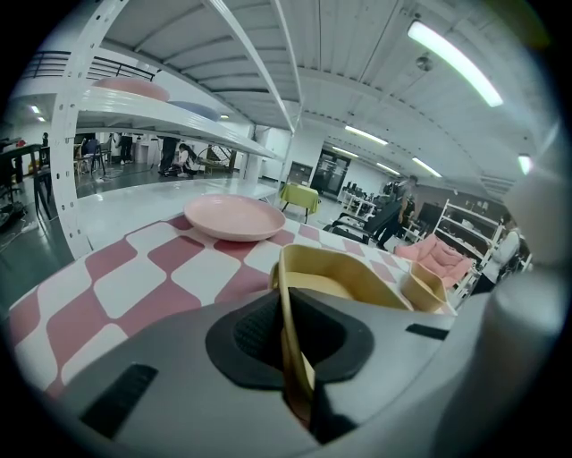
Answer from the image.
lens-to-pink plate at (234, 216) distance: 354 mm
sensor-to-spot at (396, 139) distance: 2899 mm
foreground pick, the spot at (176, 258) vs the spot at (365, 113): the spot at (176, 258)
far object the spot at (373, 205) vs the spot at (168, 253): the spot at (373, 205)
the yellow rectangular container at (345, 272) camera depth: 162 mm
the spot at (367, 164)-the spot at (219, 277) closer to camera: the spot at (219, 277)
